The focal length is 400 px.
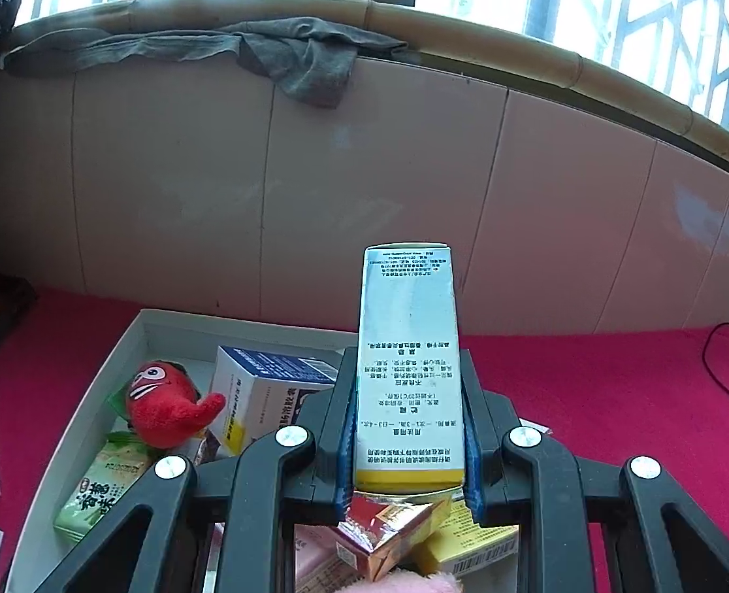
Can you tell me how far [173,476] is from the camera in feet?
0.23

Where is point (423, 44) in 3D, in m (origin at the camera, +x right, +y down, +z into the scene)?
(0.048, -0.220, 0.302)

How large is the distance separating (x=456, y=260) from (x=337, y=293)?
118mm

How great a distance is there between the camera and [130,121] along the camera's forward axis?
283mm

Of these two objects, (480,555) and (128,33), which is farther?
(128,33)

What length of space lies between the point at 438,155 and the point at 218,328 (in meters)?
0.23

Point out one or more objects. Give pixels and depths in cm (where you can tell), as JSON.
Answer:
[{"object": "tall medicine box", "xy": [409, 361], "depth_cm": 9.6}, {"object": "red-covered counter", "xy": [639, 427], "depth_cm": 30.1}, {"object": "white tray", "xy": [104, 361]}]

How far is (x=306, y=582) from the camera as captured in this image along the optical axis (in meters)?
0.14

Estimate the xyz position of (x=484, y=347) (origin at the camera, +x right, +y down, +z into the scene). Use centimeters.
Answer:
(12.3, 5.4, 40.3)

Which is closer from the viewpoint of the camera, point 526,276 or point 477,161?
point 477,161

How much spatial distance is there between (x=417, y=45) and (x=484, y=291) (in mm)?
249

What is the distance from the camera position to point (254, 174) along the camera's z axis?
1.050 feet

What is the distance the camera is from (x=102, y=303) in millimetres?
350

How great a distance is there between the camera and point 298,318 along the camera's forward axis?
392 mm

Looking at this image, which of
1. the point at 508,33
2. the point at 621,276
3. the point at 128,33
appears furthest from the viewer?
the point at 621,276

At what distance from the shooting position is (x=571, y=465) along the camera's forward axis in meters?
0.07

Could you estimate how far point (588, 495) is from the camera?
0.06 meters

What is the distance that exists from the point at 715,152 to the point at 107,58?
2.429ft
